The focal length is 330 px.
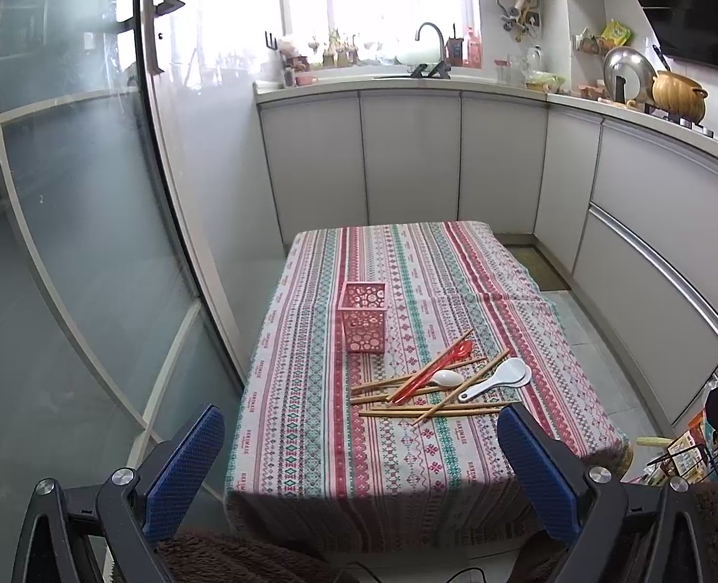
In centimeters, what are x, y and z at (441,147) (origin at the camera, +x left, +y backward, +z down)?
(-33.6, -123.5, -60.0)

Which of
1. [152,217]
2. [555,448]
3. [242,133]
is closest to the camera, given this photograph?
[555,448]

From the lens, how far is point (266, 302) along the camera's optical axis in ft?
4.043

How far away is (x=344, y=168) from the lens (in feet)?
4.260

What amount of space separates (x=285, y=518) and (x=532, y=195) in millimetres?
1536

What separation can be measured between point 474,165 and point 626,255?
0.737 meters

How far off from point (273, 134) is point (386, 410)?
117.7 centimetres

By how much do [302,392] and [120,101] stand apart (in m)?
0.516

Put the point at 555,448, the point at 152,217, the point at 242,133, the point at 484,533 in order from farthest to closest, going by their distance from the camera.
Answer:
the point at 242,133, the point at 484,533, the point at 152,217, the point at 555,448

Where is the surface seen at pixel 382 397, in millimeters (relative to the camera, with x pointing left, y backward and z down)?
(-35, -483, 162)

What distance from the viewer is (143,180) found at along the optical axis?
36.6 centimetres

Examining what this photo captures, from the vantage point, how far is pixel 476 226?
96.9 cm

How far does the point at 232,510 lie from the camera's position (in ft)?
1.243

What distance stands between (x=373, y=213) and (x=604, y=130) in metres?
1.016

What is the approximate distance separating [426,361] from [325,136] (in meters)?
1.038

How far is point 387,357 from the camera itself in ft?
1.827

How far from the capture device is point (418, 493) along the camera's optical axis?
0.363 metres

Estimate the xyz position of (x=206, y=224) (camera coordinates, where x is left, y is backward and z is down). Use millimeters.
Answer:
(394, -774, -178)

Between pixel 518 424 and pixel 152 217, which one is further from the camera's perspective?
pixel 152 217

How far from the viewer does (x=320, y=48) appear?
4.733ft

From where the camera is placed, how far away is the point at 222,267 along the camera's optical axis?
2.842 ft

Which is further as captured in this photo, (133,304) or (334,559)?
(334,559)

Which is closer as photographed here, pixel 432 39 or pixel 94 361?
pixel 94 361
